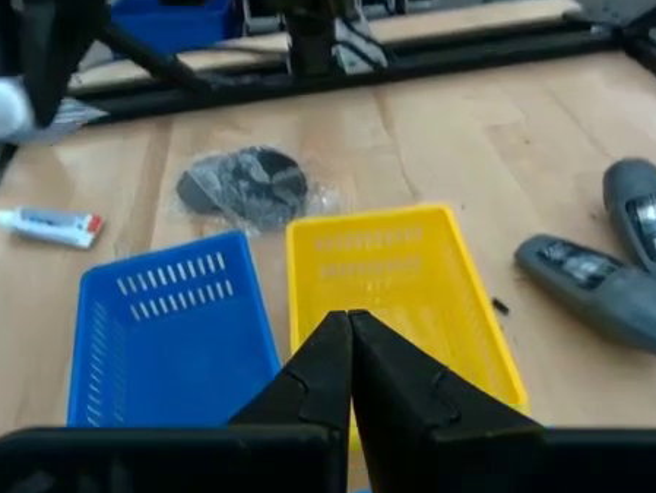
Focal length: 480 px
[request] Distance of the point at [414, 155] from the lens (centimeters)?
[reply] About 46.7 cm.
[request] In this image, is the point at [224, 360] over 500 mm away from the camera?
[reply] No.
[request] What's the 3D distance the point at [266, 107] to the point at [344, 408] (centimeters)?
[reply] About 52.8 cm.
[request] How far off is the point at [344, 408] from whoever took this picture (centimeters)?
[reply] About 6.3 cm.
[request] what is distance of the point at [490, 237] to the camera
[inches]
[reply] About 15.2 in.
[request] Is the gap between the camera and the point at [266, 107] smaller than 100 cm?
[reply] Yes.
